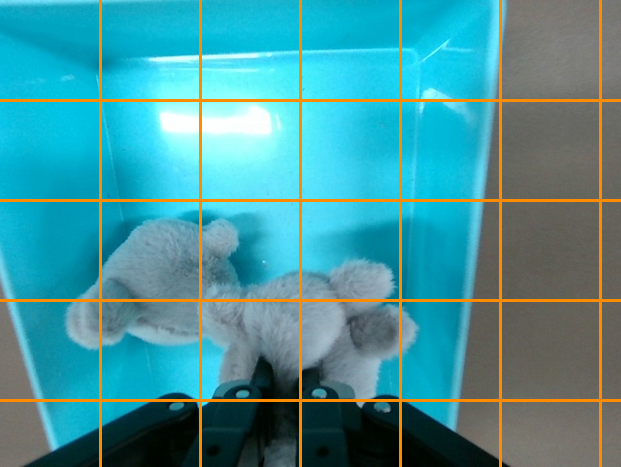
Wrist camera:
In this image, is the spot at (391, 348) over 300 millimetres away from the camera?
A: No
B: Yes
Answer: A
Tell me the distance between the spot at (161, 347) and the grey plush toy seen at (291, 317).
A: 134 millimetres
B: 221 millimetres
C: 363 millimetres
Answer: B
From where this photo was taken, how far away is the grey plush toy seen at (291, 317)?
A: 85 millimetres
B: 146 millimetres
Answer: B
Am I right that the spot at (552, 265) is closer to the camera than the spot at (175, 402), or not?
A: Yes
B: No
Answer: B
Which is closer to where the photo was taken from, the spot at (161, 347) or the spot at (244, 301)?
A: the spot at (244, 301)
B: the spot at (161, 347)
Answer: A
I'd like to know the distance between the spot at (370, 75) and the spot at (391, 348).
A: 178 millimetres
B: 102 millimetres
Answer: A
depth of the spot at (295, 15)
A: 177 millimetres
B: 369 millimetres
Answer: A
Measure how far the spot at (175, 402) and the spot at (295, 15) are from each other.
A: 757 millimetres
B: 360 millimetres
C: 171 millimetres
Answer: C
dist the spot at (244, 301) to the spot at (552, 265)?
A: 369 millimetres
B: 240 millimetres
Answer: B
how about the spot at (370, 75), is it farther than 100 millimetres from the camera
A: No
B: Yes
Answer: B
